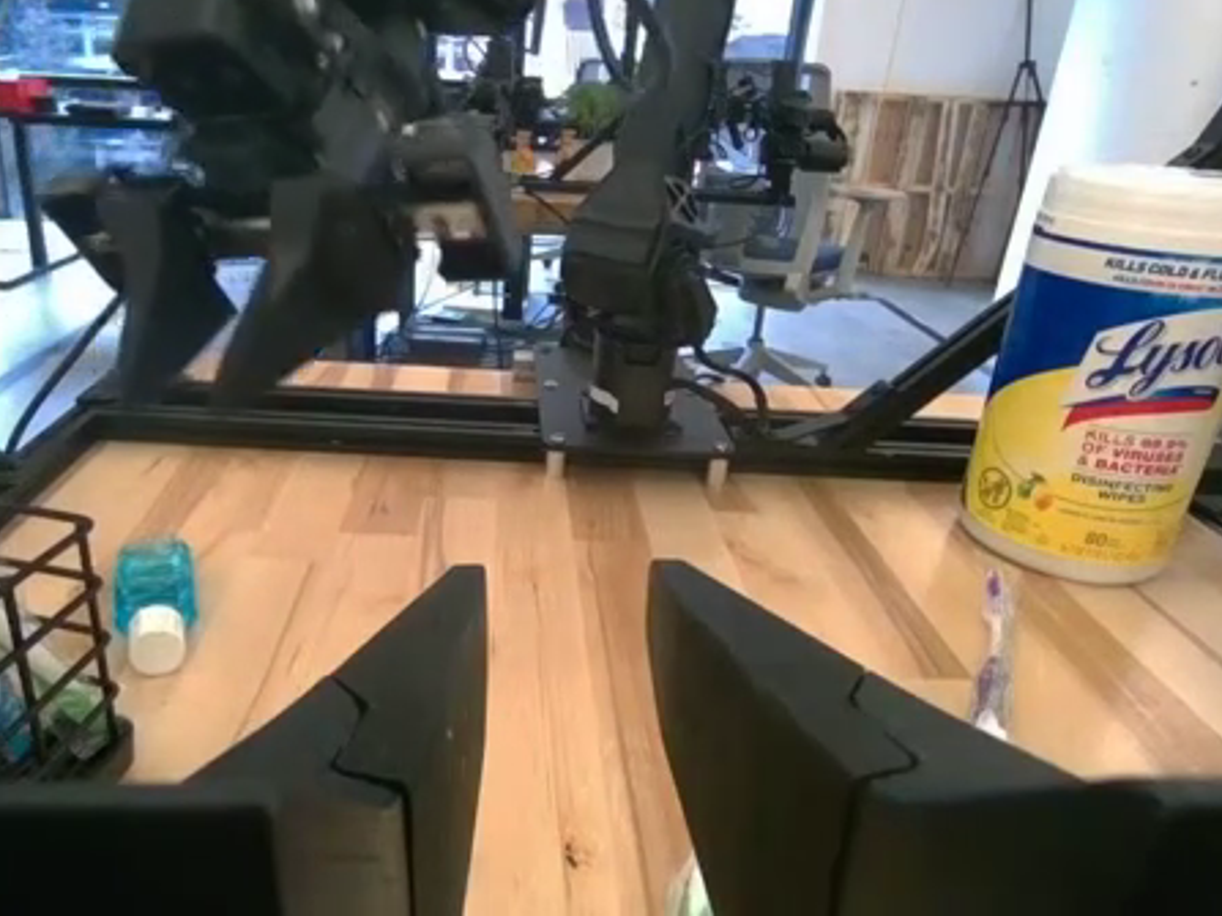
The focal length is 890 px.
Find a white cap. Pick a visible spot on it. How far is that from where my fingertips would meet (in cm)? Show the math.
Where the fingertips would meet: pixel (577, 587), depth: about 11.0 cm
White cap: pixel (157, 627), depth: about 37.5 cm
Forward = object depth - fingertip depth = 37.5 - 11.0 = 26.5 cm
Right of the fingertips: about -15.3 cm
Down from the fingertips: about 6.4 cm
Total distance = sqrt(forward^2 + right^2 + down^2) = sqrt(26.5^2 + (-15.3)^2 + 6.4^2) = 31.3 cm
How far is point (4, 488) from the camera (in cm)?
48.9
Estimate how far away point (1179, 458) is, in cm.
44.8
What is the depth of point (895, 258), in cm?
482.8
